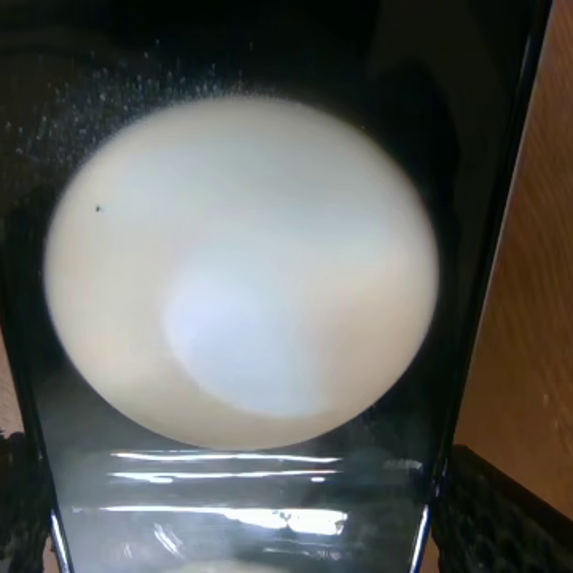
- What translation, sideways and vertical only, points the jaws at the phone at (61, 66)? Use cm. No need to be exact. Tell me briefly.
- Correction is 2 cm left and 7 cm up.
